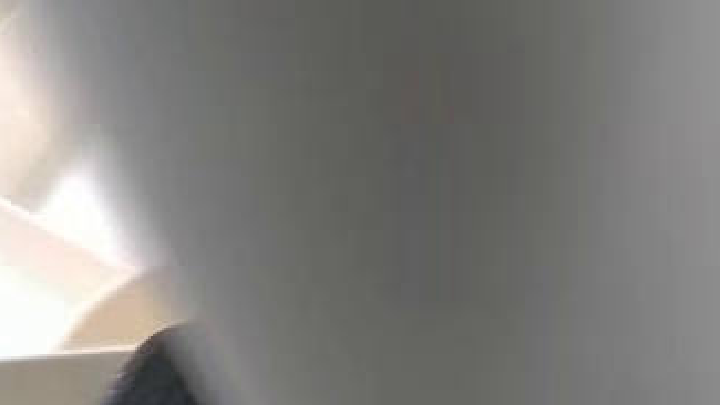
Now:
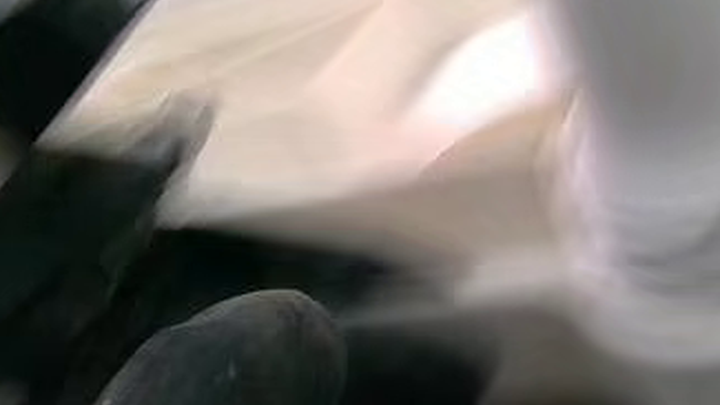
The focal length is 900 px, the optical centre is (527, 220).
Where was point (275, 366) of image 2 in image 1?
on the gripper
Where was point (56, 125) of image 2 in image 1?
out of view
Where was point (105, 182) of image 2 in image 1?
out of view
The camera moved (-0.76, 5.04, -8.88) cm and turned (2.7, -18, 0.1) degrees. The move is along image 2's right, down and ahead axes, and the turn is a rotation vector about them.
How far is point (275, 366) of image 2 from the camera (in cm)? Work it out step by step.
Match in image 1: it moves with the camera, so can't triangulate
Depth ~ 8.3 cm
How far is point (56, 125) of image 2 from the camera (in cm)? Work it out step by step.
Match in image 1: out of view, so can't triangulate
Depth ~ 15.6 cm
